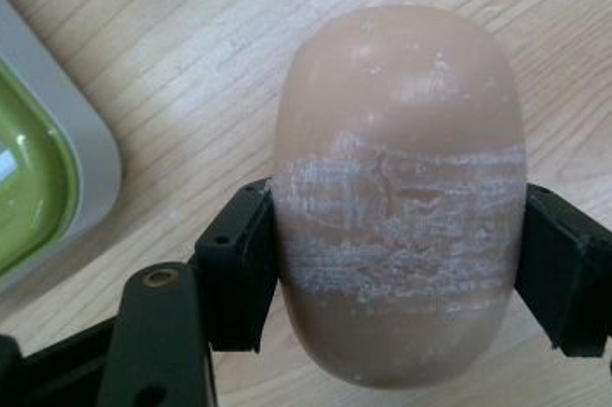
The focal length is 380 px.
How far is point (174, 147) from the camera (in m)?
0.12
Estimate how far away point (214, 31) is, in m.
0.11
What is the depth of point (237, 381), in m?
0.14
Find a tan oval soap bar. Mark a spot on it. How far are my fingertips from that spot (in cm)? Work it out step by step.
Where the fingertips would meet: at (385, 225), depth ≈ 11.4 cm
Tan oval soap bar: at (400, 169), depth ≈ 6.3 cm
Forward = object depth - fingertip depth = 6.3 - 11.4 = -5.1 cm
Right of the fingertips ≈ -0.2 cm
Down from the fingertips ≈ -1.3 cm
Straight-line distance = √(forward² + right² + down²) = √((-5.1)² + (-0.2)² + (-1.3)²) = 5.3 cm
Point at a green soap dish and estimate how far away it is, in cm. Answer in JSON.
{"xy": [52, 149], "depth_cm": 8.8}
